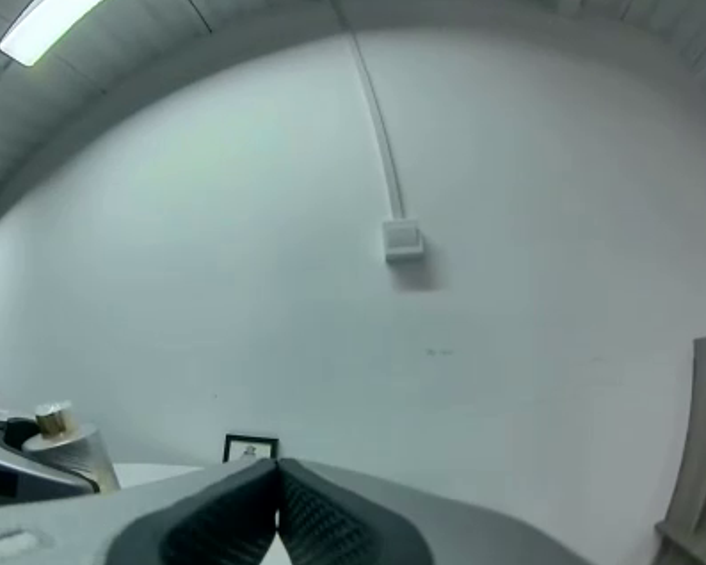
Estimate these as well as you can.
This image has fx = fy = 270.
- 3D distance between the bottle near [56, 423] and the point at [242, 167]: 82.1 cm
- 3D distance between the point at [281, 240] and the point at [308, 198]: 13.9 cm
- 3D distance between the point at [264, 208] and the point at [224, 544]: 76.6 cm
- 3D distance between the point at [217, 265] and the point at [75, 228]: 84.9 cm
- the bottle near [56, 423] depth (from camera): 9.7 cm
- the point at [224, 544] range from camera: 5.5 cm
